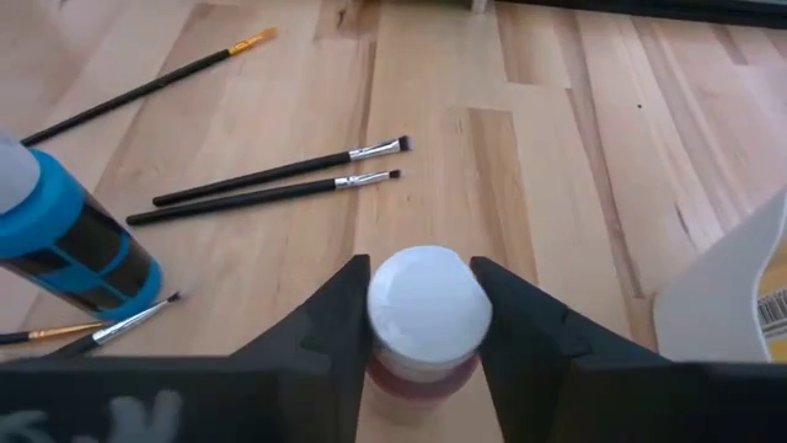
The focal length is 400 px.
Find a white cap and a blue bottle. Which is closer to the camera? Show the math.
White cap: at (431, 307), depth ≈ 8.5 cm
Blue bottle: at (69, 250), depth ≈ 13.0 cm
Compare the depths: 8.5 < 13.0
Closer to the camera: white cap
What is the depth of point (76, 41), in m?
0.265
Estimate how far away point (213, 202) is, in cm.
20.6
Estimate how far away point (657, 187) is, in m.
0.237
